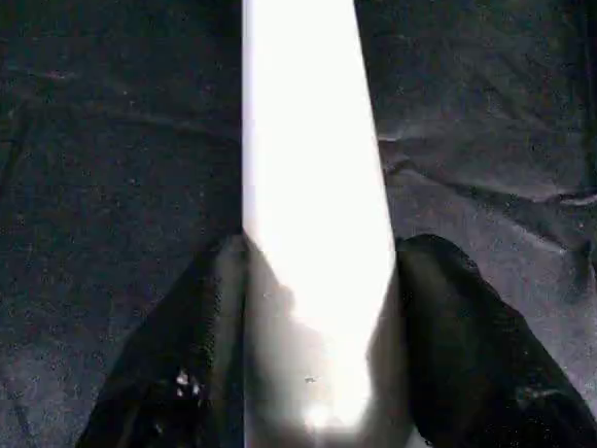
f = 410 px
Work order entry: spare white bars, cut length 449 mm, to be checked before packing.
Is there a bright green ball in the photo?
No, there isn't.
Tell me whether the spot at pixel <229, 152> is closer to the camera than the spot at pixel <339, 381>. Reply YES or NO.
NO
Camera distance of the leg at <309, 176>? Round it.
10 cm or so.
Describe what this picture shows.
A long white bar-like object runs down the middle between two black gripper fingers, over a dark, wrinkled surface.
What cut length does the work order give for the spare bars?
449 mm
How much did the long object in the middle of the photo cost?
The photo can't show what it cost.
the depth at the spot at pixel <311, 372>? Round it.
It's about 8 cm away.
